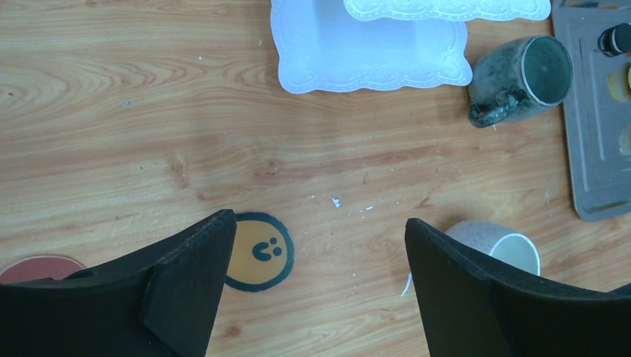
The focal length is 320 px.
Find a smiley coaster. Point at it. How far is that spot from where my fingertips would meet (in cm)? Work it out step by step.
Where the fingertips would meet: at (319, 221), depth: about 14.9 cm
Smiley coaster: at (261, 259), depth: about 33.7 cm
Forward = object depth - fingertip depth = 33.7 - 14.9 = 18.8 cm
Right of the fingertips: about -6.2 cm
Down from the fingertips: about 6.4 cm
Total distance = sqrt(forward^2 + right^2 + down^2) = sqrt(18.8^2 + (-6.2)^2 + 6.4^2) = 20.8 cm
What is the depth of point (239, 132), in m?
0.333
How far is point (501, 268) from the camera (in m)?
0.087
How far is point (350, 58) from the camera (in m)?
0.366
